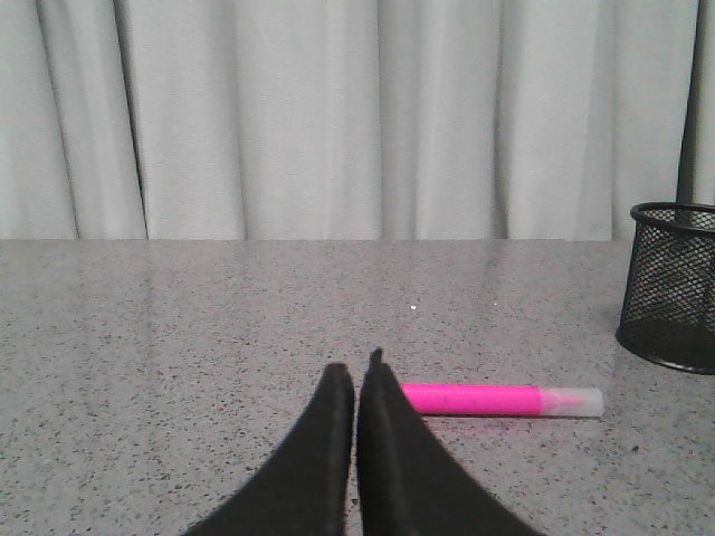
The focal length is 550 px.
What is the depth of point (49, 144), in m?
0.572
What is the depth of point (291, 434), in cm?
8.3
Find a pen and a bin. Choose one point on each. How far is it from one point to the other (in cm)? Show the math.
Pen: at (496, 400), depth ≈ 30.4 cm
Bin: at (673, 284), depth ≈ 35.9 cm
Gap across the image ≈ 14.1 cm
Depth gap = 35.9 - 30.4 = 5.5 cm
Straight-line distance = sqrt(gap across the image^2 + depth gap^2) = sqrt(14.1^2 + 5.5^2) = 15.1 cm
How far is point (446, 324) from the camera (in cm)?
42.4
